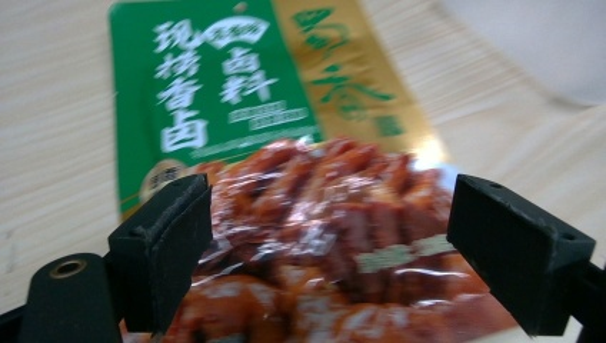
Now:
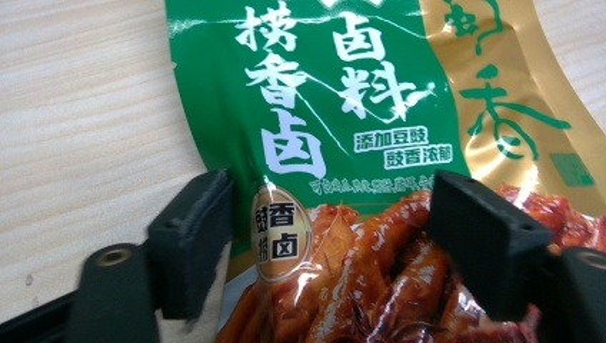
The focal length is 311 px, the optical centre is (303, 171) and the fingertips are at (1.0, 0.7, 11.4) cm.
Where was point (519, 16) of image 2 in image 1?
[360, 34]
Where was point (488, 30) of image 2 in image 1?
[334, 45]
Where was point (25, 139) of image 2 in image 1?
[10, 145]
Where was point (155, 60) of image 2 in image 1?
[106, 85]
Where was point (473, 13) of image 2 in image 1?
[325, 37]
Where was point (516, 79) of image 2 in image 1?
[354, 70]
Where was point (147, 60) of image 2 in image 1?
[100, 86]
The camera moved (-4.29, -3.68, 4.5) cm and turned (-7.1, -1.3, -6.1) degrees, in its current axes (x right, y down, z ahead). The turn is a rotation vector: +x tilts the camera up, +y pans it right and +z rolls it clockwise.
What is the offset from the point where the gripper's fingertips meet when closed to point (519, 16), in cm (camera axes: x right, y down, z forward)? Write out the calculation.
Match in image 1: (360, 34)
Lens distortion: small
Corrected for the turn = (360, 34) rotated by (7.1, 1.3, 6.1) degrees = (389, -8)
Shift in x = 389 − 519 = -130 px
Pixels from centre = 389 − 303 = 86 px
Depth = (focal length × move right − pixels from centre × move ahead) / shift = (311 × (-4.29) − 86 × 4.5) / (-130) = (-1334.19 − 387) / (-130) = -1721.19 / (-130) = 13.2 cm
Right of the camera ≈ 9.3 cm
Down from the camera ≈ -6.7 cm
Offset = (right, down, depth) − fingertips = (9.3, -6.7, 13.2) − (1.0, 0.7, 11.4) = (8.3, -7.4, 1.8) cm
Would the fingertips close on that exact spot? no
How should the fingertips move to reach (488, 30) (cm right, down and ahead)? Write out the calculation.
Match in image 1: (334, 45)
Lens distortion: small
Corrected for the turn = (334, 45) rotated by (7.1, 1.3, 6.1) degrees = (359, 2)
Shift in x = 359 − 488 = -129 px
Pixels from centre = 359 − 303 = 56 px
Depth = (focal length × move right − pixels from centre × move ahead) / shift = (311 × (-4.29) − 56 × 4.5) / (-129) = (-1334.19 − 252) / (-129) = -1586.19 / (-129) = 12.3 cm
Right of the camera = (x − centre x) × depth / focal length = (488 − 303) × 12.3 / 311 = 7.3 cm
Down from the camera = (y − centre y) × depth / focal length = (30 − 171) × 12.3 / 311 = -5.6 cm
Offset = (right, down, depth) − fingertips = (7.3, -5.6, 12.3) − (1.0, 0.7, 11.4) = (6.3, -6.3, 0.9) cm
Would the fingertips close on that exact spot? no
